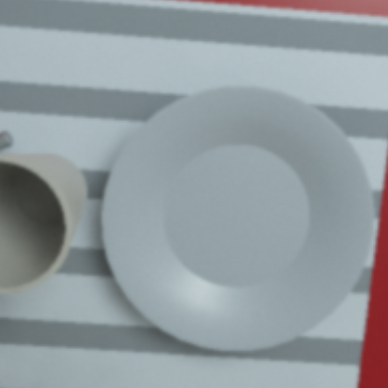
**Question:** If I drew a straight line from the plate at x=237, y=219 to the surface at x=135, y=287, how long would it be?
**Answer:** 74 mm

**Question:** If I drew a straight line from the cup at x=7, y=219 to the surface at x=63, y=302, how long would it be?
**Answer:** 68 mm

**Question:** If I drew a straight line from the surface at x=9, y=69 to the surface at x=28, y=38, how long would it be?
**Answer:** 21 mm

